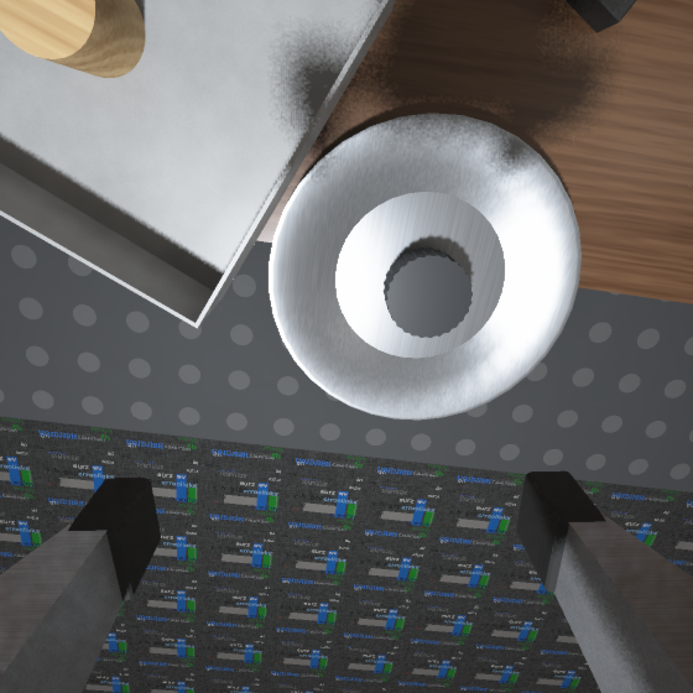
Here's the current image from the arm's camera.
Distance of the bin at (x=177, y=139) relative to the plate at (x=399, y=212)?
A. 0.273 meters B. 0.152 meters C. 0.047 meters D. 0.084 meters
B
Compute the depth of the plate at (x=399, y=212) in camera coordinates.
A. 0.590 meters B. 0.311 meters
B
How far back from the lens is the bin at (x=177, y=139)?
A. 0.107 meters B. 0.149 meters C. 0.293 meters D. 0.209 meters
C
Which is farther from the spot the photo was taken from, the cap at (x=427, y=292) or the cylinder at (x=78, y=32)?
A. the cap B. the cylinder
A
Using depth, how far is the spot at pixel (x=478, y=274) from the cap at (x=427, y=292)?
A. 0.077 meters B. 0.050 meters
B
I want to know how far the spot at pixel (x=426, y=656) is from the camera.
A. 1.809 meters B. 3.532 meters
A
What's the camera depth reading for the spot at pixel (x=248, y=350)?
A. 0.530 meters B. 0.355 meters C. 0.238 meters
B
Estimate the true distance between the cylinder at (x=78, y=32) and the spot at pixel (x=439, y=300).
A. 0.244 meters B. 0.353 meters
A
